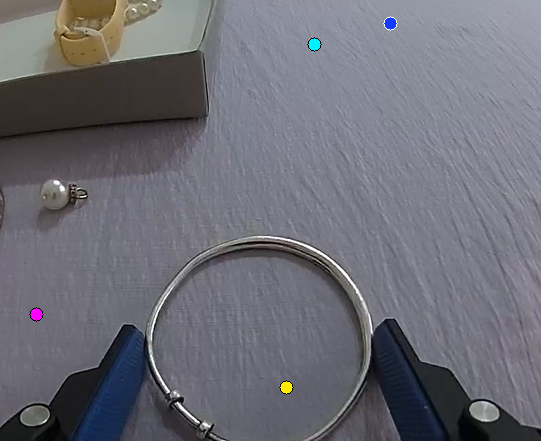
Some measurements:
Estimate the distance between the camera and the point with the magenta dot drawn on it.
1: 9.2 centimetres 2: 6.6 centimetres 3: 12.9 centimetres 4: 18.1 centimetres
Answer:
3: 12.9 centimetres
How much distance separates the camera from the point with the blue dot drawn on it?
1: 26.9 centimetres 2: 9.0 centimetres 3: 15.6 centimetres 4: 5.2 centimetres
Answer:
1: 26.9 centimetres
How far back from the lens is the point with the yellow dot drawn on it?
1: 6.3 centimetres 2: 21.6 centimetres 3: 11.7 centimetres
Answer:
3: 11.7 centimetres
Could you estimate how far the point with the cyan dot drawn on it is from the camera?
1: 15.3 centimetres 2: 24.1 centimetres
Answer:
2: 24.1 centimetres
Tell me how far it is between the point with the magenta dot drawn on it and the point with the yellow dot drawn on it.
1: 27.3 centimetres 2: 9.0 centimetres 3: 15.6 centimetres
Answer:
2: 9.0 centimetres
